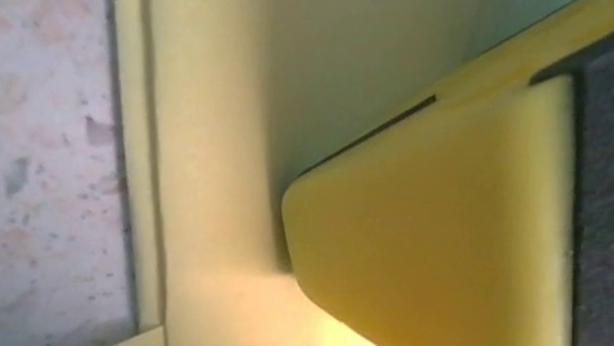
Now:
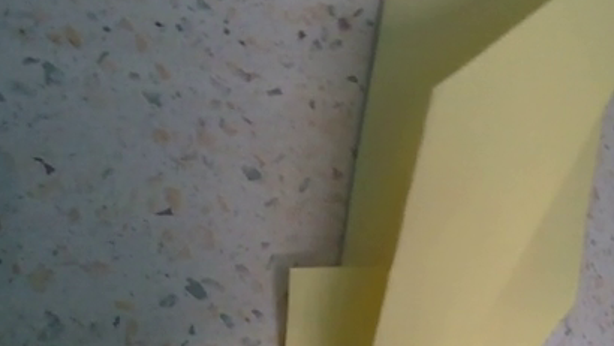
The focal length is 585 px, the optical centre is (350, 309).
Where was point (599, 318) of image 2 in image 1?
hidden
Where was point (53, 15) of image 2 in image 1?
out of view
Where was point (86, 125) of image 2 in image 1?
out of view
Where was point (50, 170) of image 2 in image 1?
out of view
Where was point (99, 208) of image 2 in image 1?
out of view
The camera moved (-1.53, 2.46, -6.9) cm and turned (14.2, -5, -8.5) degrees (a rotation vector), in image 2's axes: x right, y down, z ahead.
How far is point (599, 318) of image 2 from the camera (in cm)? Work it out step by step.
Match in image 1: hidden, so can't triangulate
Estimated depth ≈ 20.3 cm
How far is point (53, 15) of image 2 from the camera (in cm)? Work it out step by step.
Match in image 1: out of view, so can't triangulate
Estimated depth ≈ 9.6 cm
